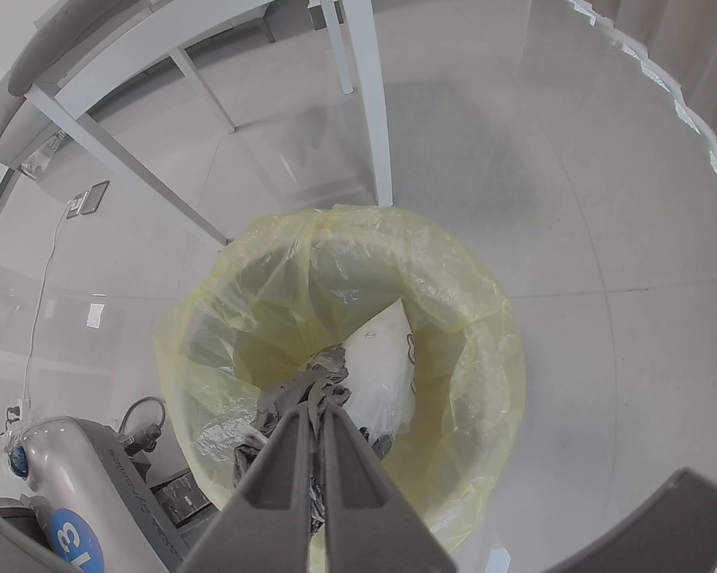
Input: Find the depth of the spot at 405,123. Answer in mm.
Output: Maybe 529 millimetres.
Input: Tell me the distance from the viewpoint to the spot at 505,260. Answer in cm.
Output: I'd estimate 41.4 centimetres.
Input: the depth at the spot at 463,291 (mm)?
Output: Roughly 164 millimetres.
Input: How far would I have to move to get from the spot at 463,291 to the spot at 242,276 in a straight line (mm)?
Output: Roughly 157 millimetres.
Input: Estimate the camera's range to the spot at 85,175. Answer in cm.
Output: Its depth is about 73.3 centimetres.
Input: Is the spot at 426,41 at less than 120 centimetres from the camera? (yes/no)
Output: Yes.
